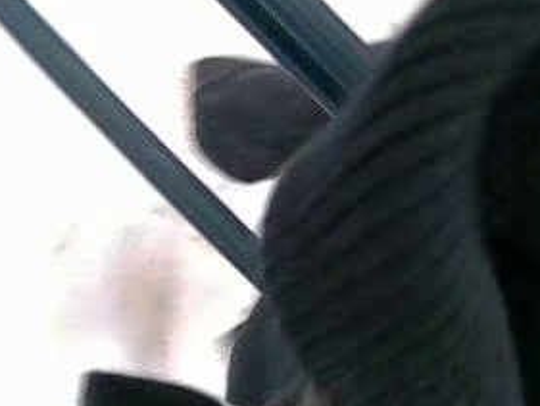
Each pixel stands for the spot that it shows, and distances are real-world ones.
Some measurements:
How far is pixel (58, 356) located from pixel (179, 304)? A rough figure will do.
~0.12 metres
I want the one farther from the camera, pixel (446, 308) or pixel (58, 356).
pixel (58, 356)
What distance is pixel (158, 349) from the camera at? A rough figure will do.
~0.77 metres
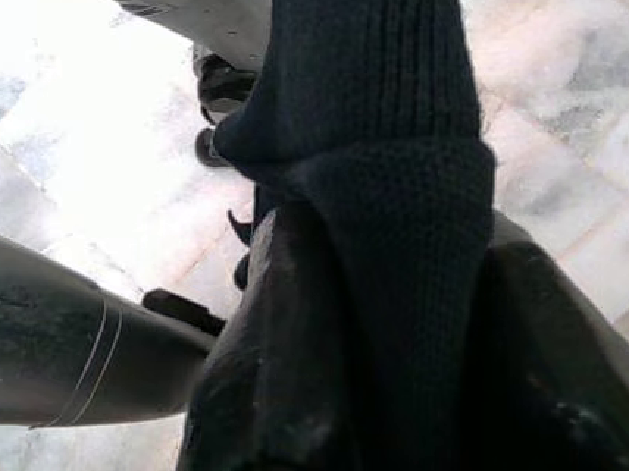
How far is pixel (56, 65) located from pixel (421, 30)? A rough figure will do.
~0.95 metres
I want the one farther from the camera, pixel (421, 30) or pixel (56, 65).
pixel (56, 65)
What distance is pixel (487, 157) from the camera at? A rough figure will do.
~0.06 metres
